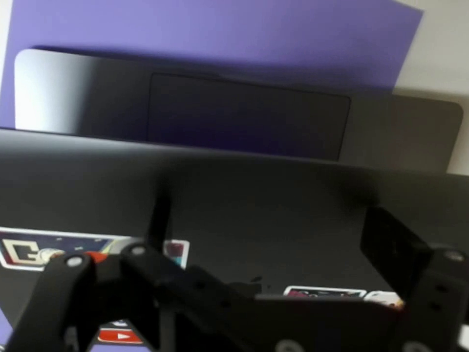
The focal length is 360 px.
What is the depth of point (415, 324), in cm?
7.7
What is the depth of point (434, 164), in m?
0.266
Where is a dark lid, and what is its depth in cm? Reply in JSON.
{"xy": [259, 195], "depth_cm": 15.2}
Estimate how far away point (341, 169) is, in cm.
14.5
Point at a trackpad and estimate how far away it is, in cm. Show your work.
Position in the image: (247, 115)
Opposite edges: (148, 107), (344, 129)
Size in the image = sqrt((344 - 148)^2 + (129 - 107)^2) = 197 px
True size ≈ 13.7 cm
Depth = focal length * true size / size in the image = 360 * 13.7 / 197 = 25.0 cm
